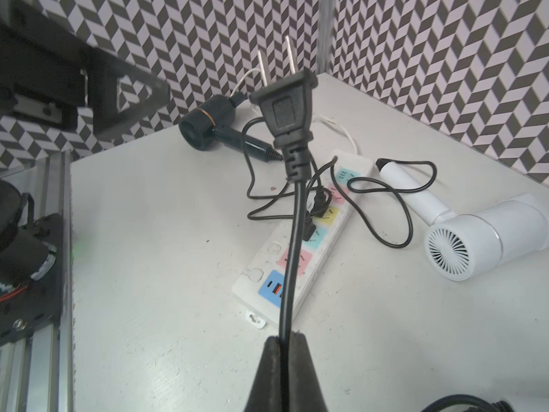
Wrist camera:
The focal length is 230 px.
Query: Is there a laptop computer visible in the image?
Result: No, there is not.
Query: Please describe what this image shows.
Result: A gripper holds a black two-pin plug by its cord above a white table on which a power strip with coloured sockets, a dark hair dryer and a white hair dryer are placed, with geometric-patterned walls behind.
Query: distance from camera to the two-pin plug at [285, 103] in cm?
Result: Depth: 9.1 centimetres.
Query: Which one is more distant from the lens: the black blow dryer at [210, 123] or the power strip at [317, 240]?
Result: That's the black blow dryer.
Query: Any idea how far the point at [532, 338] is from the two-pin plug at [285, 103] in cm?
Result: I get 36.6 centimetres.
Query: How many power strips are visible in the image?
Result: One power strip.
